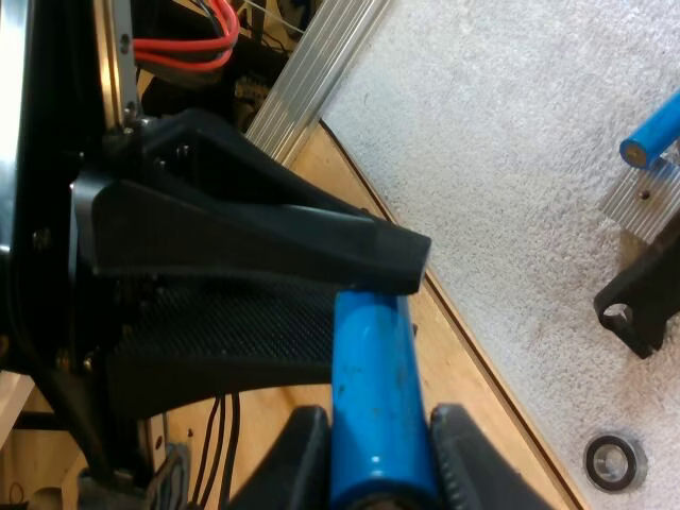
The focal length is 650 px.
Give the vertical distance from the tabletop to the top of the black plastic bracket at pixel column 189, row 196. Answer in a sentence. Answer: The top of the black plastic bracket at pixel column 189, row 196 is 0.305 m above the tabletop.
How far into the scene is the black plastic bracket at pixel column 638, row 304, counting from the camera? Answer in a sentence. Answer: The depth of the black plastic bracket at pixel column 638, row 304 is 0.326 m.
